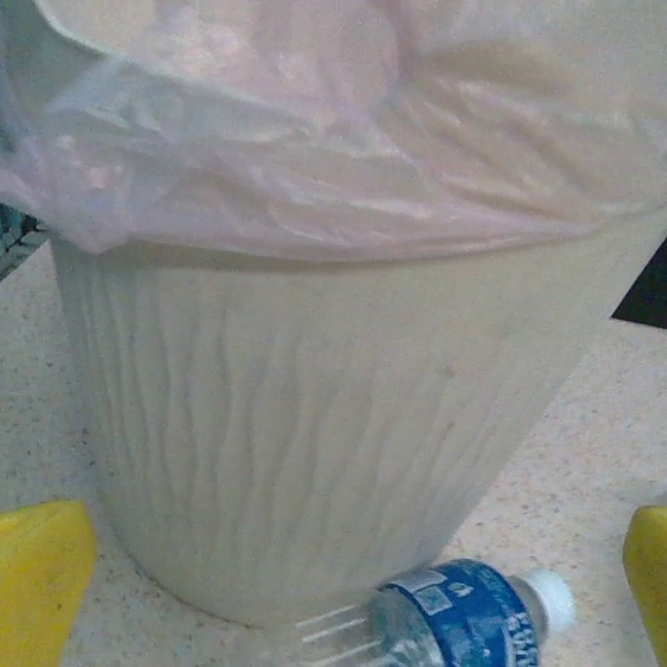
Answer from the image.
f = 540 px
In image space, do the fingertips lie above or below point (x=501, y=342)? below
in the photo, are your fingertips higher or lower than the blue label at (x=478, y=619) higher
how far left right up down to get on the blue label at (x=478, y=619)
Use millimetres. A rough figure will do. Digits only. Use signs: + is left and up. -50, -130
